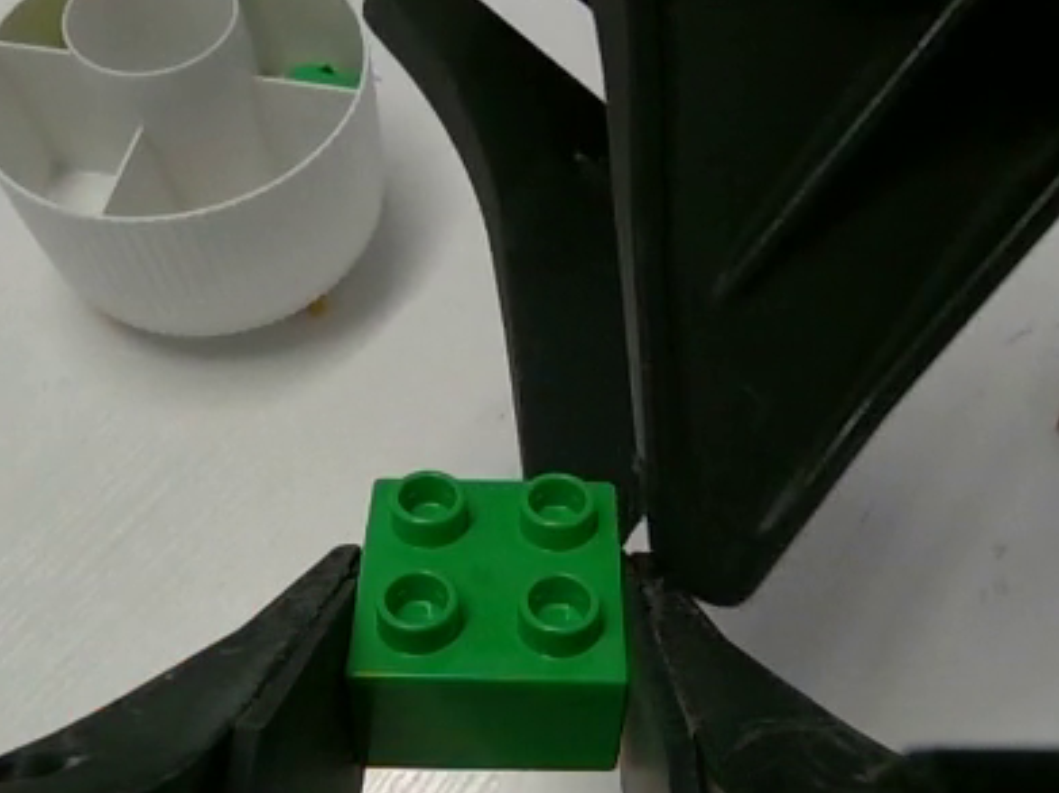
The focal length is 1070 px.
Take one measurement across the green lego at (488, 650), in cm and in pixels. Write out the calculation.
Actual span ≈ 3.5 cm
Edge pixels: (488, 483), (488, 767)
Span in the image = 767 - 483 = 284 px
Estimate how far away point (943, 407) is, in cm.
43.9
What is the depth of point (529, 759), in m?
0.123
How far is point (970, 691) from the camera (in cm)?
38.5
